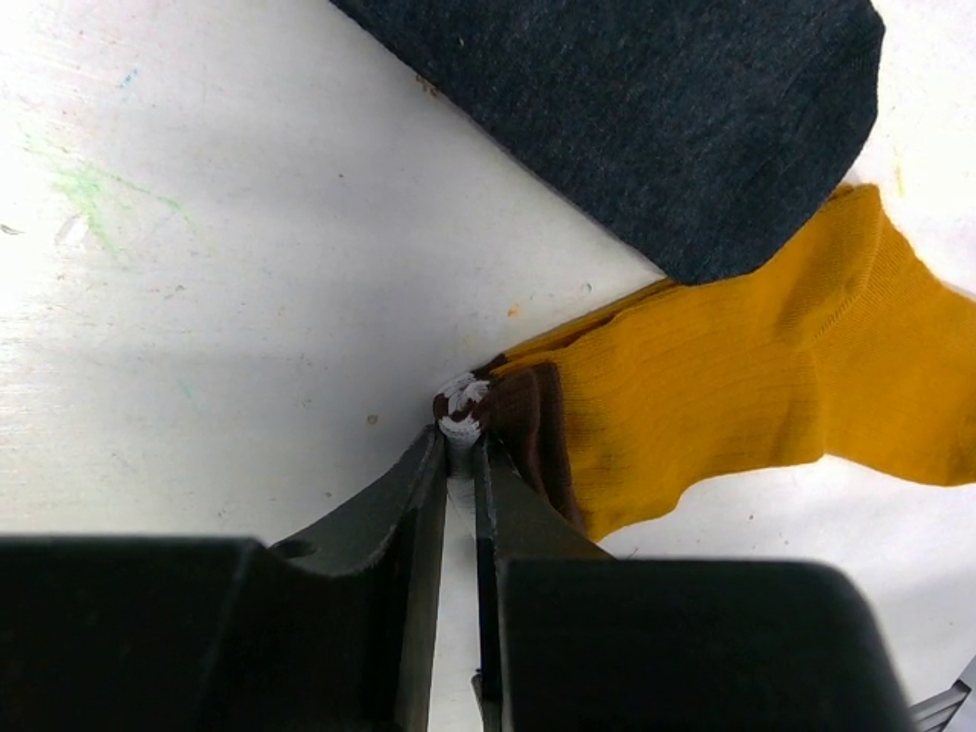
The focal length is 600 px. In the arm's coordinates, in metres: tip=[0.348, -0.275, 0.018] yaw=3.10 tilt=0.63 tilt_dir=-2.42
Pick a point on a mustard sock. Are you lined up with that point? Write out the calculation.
Mustard sock: pixel (839, 351)
Where the gripper would land if lowered straight down: (462, 440)
Error right in the picture ≈ 0.148 m
Error up in the picture ≈ -0.006 m, ignoring height (the point only appears above the landing spot because of the viewpoint)
Picture right, in the arm's axes = (cos(yaw), sin(yaw)) = (cos(3.10), sin(3.10)) = (-0.999, 0.042)
Picture up, in the arm's axes = (-sin(yaw), cos(yaw)) = (-0.042, -0.999)
Move = error right * picture right + error up * picture up = 0.148 * (-0.999, 0.042) + (-0.006) * (-0.042, -0.999) = (-0.148, 0.012) m
Goal = tip + move = (0.348, -0.275) + (-0.148, 0.012) = (0.200, -0.263) m
Distance to move = sqrt((-0.148)^2 + 0.012^2) = 0.148 m
Lined up (within 0.02 m)? 0.148 >= 0.02, so no
